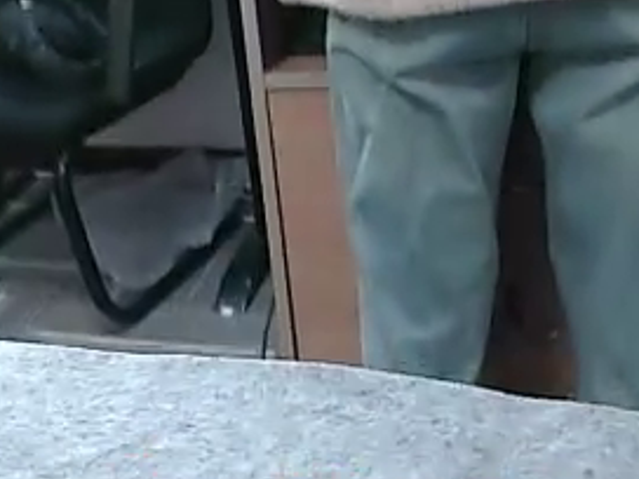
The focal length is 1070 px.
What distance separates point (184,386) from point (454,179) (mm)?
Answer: Somewhere around 439 mm.
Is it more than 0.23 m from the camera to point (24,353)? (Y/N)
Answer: Y.
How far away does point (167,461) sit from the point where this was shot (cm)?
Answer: The depth is 41.9 cm.
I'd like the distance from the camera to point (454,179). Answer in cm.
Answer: Its depth is about 85.6 cm.
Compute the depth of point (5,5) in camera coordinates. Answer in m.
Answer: Point (5,5) sits about 1.583 m away.
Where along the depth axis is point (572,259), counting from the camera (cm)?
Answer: Estimated at 89.7 cm.
